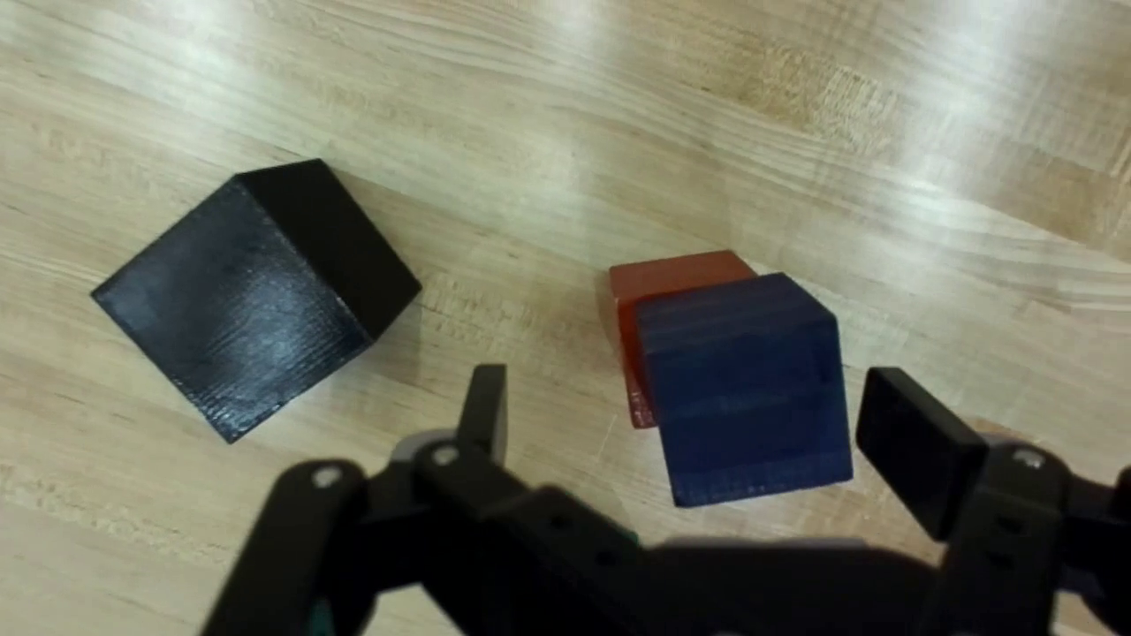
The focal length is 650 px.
the depth at the larger black cube at column 272, row 283? Tell me briefly. 200 millimeters, roughly.
Does the navy blue square block at column 740, row 341 have a width larger than 30 millimeters? Return a boolean. True
How far from the camera would you say the navy blue square block at column 740, row 341 is? Tell me briefly. It's roughly 168 millimeters from the lens.
Kindly provide the distance between the navy blue square block at column 740, row 341 and the larger black cube at column 272, row 283. Tell me briefly. roughly 140 millimeters
